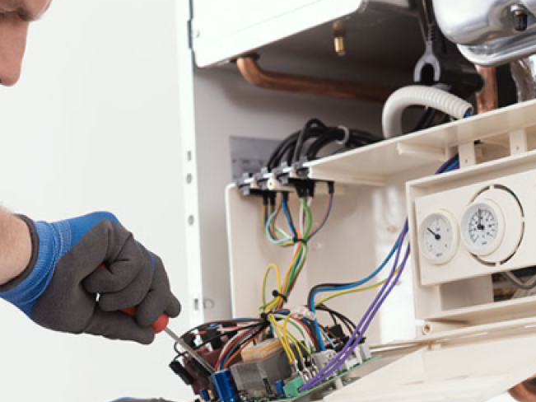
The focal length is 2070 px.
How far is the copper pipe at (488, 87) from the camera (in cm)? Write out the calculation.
Opposite edges: (486, 67), (486, 112)
Actual size ~ 3.8 cm
Size in the image = 112 - 67 = 45 px
Distance = focal length * actual size / size in the image = 2070 * 3.8 / 45 = 174.8 cm
